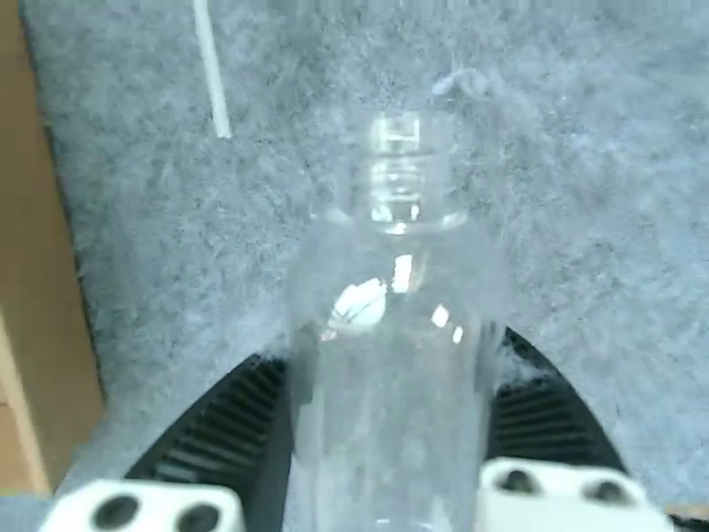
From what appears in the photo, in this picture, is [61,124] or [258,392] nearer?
[258,392]

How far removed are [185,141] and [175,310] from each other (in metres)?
0.061

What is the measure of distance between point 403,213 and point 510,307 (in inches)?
2.09

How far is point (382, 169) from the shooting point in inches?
5.59

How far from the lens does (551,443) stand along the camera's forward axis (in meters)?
0.088

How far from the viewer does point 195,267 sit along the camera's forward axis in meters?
0.168

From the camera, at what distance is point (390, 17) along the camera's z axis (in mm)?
131

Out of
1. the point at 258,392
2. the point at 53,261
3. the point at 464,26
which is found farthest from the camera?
the point at 53,261

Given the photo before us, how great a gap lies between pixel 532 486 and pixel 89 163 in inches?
5.84

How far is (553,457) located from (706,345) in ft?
0.395

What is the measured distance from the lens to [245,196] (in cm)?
15.6

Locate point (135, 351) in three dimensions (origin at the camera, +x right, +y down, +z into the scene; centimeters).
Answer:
(-8.1, 3.2, 18.5)

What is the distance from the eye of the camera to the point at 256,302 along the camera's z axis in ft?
0.566

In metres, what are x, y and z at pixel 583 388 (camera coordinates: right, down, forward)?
(0.082, 0.044, 0.181)

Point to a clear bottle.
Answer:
(393, 288)

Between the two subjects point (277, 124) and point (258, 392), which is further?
point (277, 124)

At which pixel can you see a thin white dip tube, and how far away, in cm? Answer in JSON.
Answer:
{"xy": [211, 67], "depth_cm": 13.9}

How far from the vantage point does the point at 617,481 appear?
0.250ft

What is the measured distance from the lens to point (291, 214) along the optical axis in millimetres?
157
